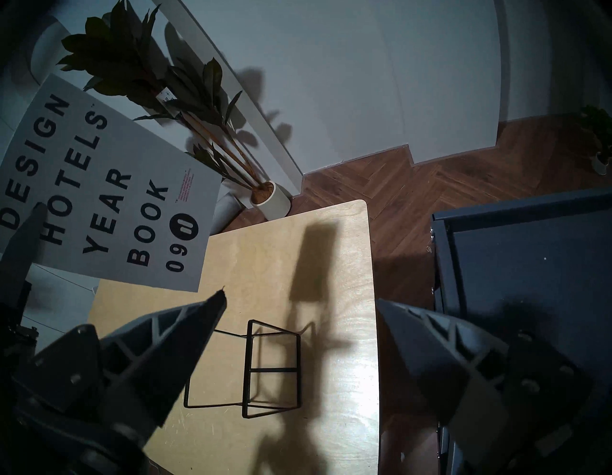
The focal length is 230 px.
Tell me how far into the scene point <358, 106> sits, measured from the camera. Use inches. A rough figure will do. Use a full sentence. Point <358, 106> appears at a camera distance of 52 inches.
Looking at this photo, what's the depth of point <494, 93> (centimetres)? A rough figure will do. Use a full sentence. Point <494, 93> appears at a camera distance of 93 centimetres.
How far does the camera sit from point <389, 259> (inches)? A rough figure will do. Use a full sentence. The depth of point <389, 259> is 46 inches.
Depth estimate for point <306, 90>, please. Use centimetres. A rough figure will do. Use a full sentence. The camera is separated from point <306, 90> by 126 centimetres.
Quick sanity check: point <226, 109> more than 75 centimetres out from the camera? yes
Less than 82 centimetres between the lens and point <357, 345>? yes
